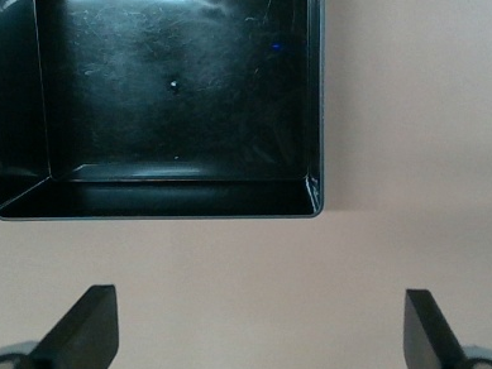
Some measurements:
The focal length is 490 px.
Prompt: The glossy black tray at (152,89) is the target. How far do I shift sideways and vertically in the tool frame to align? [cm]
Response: The alignment correction needed for the glossy black tray at (152,89) in the gripper frame is 14.8 centimeters left and 5.3 centimeters up.

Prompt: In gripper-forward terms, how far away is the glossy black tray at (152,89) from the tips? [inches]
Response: About 15.5 inches, forward only.

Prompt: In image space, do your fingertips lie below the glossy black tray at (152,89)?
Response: Yes.

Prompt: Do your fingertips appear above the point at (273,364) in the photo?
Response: Yes.

